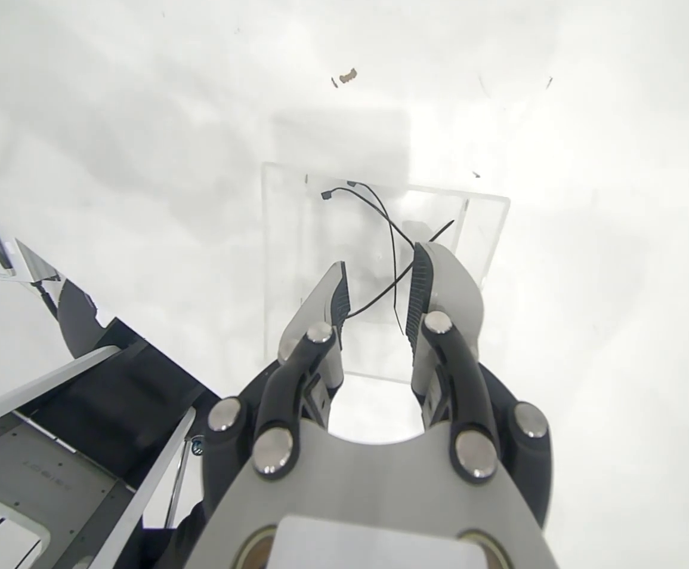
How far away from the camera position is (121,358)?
57.8 cm

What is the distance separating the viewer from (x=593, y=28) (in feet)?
0.291

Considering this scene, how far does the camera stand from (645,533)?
0.689 ft

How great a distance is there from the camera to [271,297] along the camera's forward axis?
0.176 metres

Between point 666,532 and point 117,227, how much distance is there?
47.2 centimetres

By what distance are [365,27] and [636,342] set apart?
223mm

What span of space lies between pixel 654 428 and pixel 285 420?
254 millimetres

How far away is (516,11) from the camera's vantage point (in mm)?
92

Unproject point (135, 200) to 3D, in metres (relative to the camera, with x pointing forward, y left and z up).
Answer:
(0.163, 0.116, 0.049)

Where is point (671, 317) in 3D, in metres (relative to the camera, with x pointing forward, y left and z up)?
(0.131, -0.186, -0.019)

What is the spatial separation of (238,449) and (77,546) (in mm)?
583

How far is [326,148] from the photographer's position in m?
0.130

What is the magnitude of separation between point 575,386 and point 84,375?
707 mm

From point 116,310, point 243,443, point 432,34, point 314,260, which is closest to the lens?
point 243,443

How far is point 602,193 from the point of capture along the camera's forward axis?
113 mm

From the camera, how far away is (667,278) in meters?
0.123

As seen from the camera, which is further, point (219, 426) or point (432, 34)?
point (432, 34)

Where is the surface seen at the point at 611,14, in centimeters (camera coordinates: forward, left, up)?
(8.5, -10.8, 10.9)

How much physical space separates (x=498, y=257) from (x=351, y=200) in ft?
0.285

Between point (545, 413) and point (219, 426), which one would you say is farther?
point (545, 413)

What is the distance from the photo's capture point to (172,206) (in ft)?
0.528

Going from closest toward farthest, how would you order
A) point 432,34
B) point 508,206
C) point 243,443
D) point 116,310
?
point 243,443
point 432,34
point 508,206
point 116,310
